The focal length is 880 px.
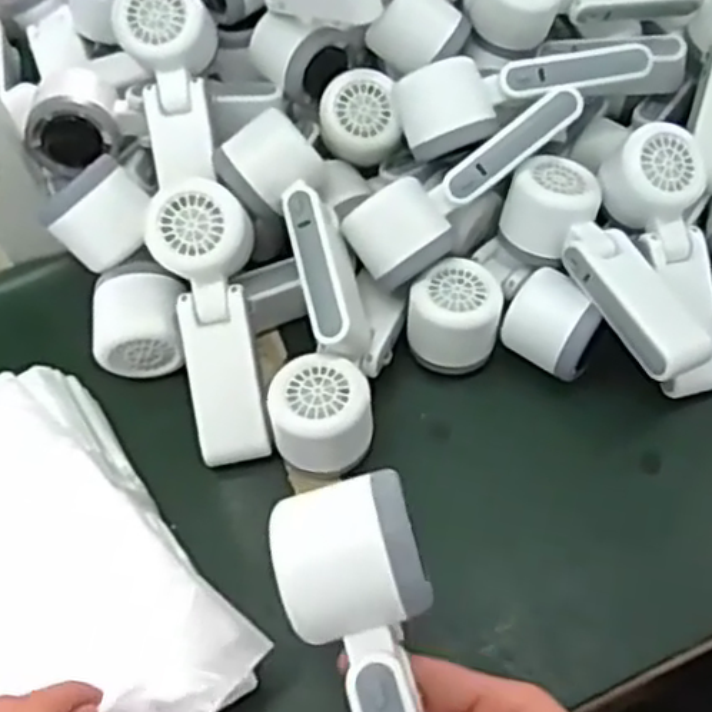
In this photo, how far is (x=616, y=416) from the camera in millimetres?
539

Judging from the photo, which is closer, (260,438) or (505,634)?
(505,634)

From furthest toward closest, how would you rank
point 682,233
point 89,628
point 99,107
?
1. point 99,107
2. point 682,233
3. point 89,628

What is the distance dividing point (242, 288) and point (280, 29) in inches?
7.44

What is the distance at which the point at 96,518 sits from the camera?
48.8 cm

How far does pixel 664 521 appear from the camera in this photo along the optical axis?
50.5cm

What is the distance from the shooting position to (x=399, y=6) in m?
0.574

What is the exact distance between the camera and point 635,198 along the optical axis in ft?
1.724

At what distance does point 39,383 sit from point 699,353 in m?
0.384

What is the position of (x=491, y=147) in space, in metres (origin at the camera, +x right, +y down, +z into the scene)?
(0.082, -0.127, 0.525)

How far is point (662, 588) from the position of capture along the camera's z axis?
484mm

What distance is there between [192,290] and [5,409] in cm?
12.3

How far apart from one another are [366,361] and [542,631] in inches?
7.27

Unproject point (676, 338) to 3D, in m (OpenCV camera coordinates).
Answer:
(0.181, -0.010, 0.480)

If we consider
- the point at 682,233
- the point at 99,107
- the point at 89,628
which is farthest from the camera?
the point at 99,107

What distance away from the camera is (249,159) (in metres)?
0.549

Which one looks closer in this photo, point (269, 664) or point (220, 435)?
point (269, 664)

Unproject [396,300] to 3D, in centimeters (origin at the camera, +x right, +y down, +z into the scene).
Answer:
(2.6, -3.5, 55.4)

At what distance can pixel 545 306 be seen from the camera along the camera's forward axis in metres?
0.526

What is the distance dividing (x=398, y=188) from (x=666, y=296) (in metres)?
0.177

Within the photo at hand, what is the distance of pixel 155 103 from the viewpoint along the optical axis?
0.576 m

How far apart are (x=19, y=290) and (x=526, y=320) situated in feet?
1.102
